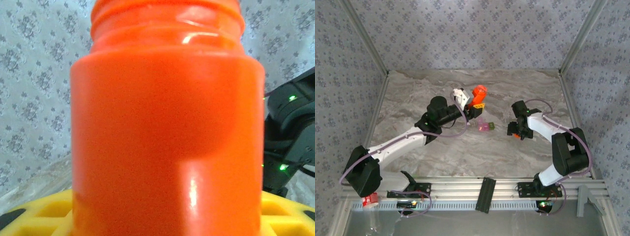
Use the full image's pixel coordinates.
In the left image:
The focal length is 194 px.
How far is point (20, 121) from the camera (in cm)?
48.3
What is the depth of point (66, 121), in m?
0.593
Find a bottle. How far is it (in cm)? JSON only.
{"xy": [165, 127], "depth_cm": 4.4}
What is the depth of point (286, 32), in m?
0.509
